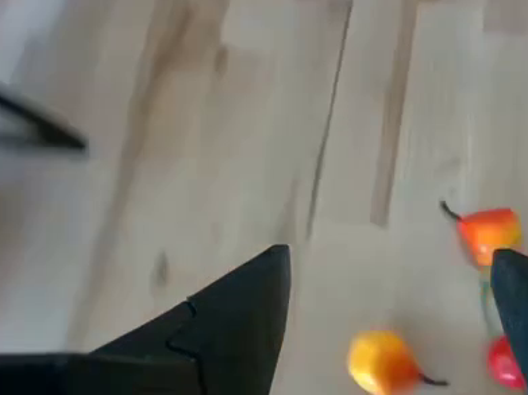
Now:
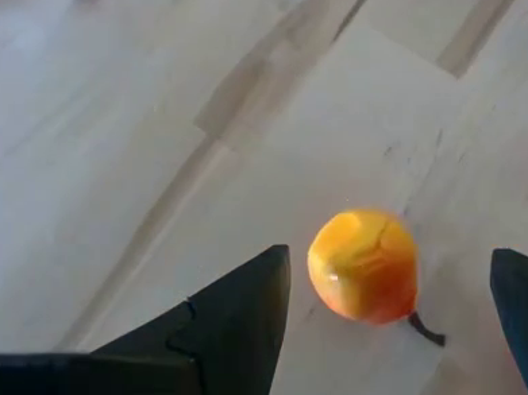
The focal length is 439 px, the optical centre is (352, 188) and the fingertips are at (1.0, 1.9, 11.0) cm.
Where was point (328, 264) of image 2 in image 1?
[362, 373]
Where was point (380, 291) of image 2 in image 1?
[396, 377]
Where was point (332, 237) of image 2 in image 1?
[357, 359]
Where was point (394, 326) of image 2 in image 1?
[416, 388]
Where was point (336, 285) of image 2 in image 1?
[371, 383]
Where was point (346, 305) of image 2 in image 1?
[381, 391]
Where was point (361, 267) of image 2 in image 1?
[379, 367]
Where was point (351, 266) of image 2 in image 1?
[375, 369]
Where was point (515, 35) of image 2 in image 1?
[405, 186]
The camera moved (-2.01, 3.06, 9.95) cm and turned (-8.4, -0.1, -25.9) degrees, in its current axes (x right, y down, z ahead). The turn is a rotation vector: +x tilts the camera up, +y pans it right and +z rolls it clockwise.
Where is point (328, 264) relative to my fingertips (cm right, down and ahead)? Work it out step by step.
Same point in image 1: (362, 373)
Lens distortion: small
Without the rotation = (362, 373) rotated by (8.4, 0.1, 25.9) degrees = (298, 290)
Shift in x = 298 − 328 = -30 px
Pixels from centre = 298 − 352 = -54 px
Depth = (focal length × move right − pixels from centre × move ahead) ÷ shift = (439 × (-2.01) − (-54) × 9.95) ÷ (-30) = (-882.39 − (-537.3)) ÷ (-30) = -345.09 ÷ (-30) = 11.5 cm
Right of the camera = (x − centre x) × depth ÷ focal length = (328 − 352) × 11.5 ÷ 439 = -0.6 cm
Down from the camera = (y − centre y) × depth ÷ focal length = (264 − 188) × 11.5 ÷ 439 = 2.0 cm
Offset = (right, down, depth) − fingertips = (-0.6, 2.0, 11.5) − (1.0, 1.9, 11.0) = (-1.6, 0.1, 0.5) cm
Between the fingers? yes
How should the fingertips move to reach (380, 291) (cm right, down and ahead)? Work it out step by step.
Same point in image 1: (396, 377)
Lens distortion: small
Without the rotation = (396, 377) rotated by (8.4, 0.1, 25.9) degrees = (326, 307)
Shift in x = 326 − 380 = -54 px
Pixels from centre = 326 − 352 = -26 px
Depth = (focal length × move right − pixels from centre × move ahead) ÷ shift = (439 × (-2.01) − (-26) × 9.95) ÷ (-54) = (-882.39 − (-258.7)) ÷ (-54) = -623.69 ÷ (-54) = 11.5 cm
Right of the camera = (x − centre x) × depth ÷ focal length = (380 − 352) × 11.5 ÷ 439 = 0.7 cm
Down from the camera = (y − centre y) × depth ÷ focal length = (291 − 188) × 11.5 ÷ 439 = 2.7 cm
Offset = (right, down, depth) − fingertips = (0.7, 2.7, 11.5) − (1.0, 1.9, 11.0) = (-0.3, 0.8, 0.5) cm
Between the fingers? yes
